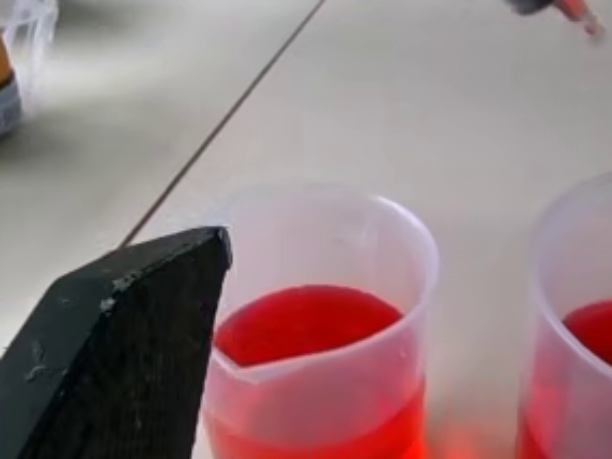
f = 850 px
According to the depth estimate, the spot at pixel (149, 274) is 84 millimetres from the camera.
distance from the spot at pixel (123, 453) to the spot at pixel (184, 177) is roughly 364 millimetres
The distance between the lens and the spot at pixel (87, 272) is 85 millimetres.
